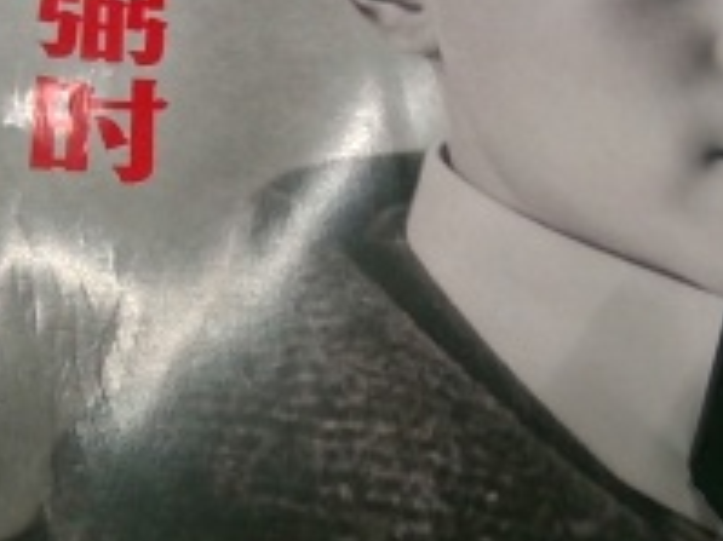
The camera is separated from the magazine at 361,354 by 0.090 metres.
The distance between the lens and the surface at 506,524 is 0.086 metres.
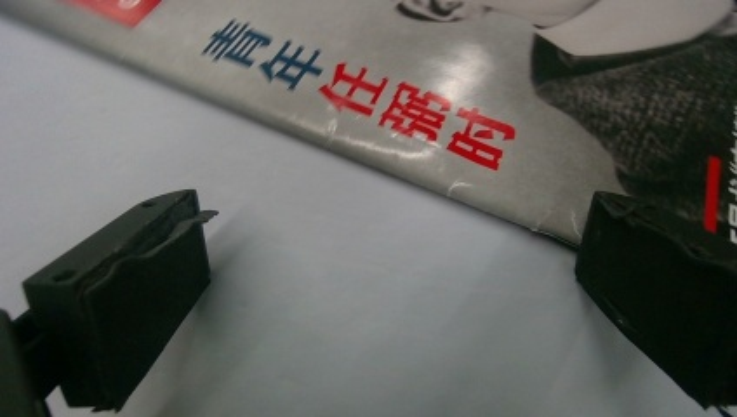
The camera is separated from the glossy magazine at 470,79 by 0.114 metres.
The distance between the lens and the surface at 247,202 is 0.102 metres.
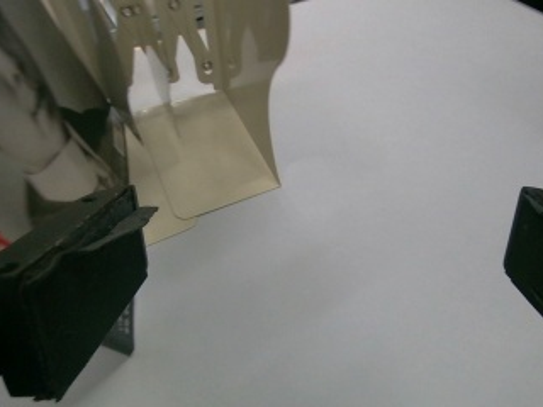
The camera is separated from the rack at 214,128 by 0.342 metres.
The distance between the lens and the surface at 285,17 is 0.198 metres.
